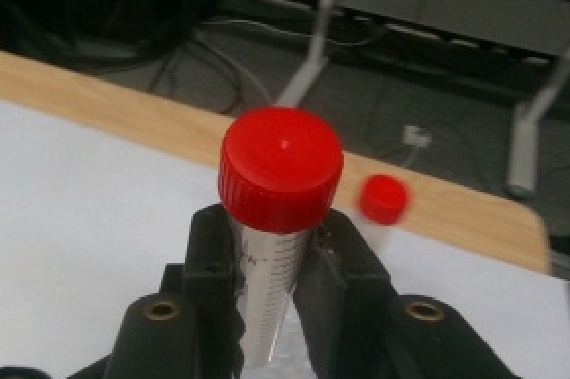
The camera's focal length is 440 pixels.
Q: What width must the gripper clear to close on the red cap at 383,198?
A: Around 1.8 cm across.
